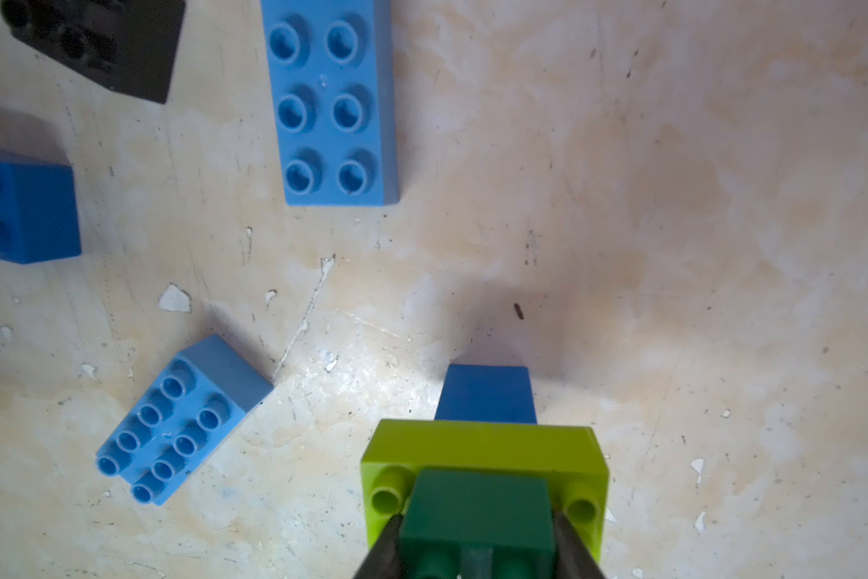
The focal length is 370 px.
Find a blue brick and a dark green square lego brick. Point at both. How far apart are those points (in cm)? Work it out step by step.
Blue brick: pixel (208, 389), depth: about 13.8 cm
Dark green square lego brick: pixel (475, 533), depth: about 7.9 cm
Gap across the image: about 10.0 cm
Depth gap = 13.8 - 7.9 = 5.9 cm
Total distance = sqrt(gap across the image^2 + depth gap^2) = sqrt(10.0^2 + 5.9^2) = 11.6 cm
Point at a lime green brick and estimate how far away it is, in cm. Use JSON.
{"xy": [557, 454], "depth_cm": 10.1}
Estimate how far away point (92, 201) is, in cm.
14.0
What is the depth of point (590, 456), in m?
0.10
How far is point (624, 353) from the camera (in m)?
0.14
